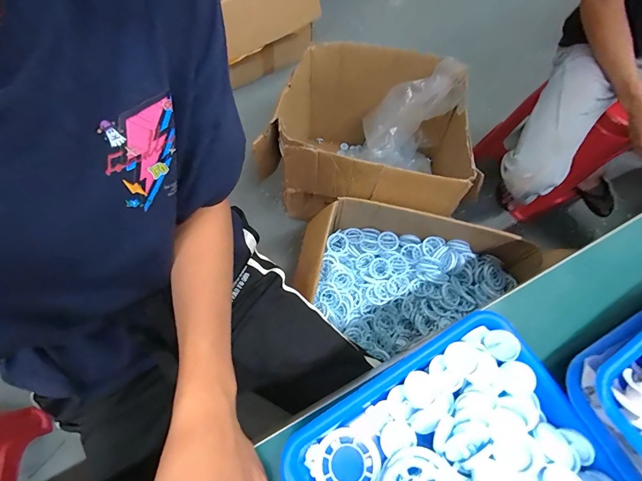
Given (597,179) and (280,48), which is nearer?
(597,179)

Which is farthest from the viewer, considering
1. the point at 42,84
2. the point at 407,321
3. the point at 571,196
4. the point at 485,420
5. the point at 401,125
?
the point at 571,196

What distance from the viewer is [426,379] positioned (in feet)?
1.004

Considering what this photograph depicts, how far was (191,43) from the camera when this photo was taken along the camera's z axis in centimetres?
23.8

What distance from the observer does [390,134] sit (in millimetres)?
934

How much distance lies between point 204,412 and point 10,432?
3.132 ft

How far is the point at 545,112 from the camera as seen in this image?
79.6cm

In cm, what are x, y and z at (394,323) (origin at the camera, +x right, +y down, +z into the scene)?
(18.3, 20.5, 80.8)

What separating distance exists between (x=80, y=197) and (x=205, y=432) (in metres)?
0.216

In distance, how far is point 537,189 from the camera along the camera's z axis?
0.728 meters

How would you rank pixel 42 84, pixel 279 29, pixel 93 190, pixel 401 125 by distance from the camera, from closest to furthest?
pixel 42 84
pixel 93 190
pixel 401 125
pixel 279 29

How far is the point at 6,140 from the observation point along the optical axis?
0.630 ft

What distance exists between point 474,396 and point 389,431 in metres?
0.085

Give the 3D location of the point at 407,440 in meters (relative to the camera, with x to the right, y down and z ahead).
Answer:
(0.077, 0.179, 0.292)

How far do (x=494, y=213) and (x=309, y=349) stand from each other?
1.045 metres

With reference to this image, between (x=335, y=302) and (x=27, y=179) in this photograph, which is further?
(x=335, y=302)

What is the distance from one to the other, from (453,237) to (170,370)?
0.699 metres

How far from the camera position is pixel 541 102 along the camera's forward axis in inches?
31.72

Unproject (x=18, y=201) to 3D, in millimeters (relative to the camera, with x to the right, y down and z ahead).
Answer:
(-209, -27, 225)

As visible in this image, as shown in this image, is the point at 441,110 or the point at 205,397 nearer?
the point at 205,397

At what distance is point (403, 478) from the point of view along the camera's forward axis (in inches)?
10.89

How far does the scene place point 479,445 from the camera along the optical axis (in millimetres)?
283

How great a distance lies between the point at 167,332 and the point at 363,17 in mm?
1736
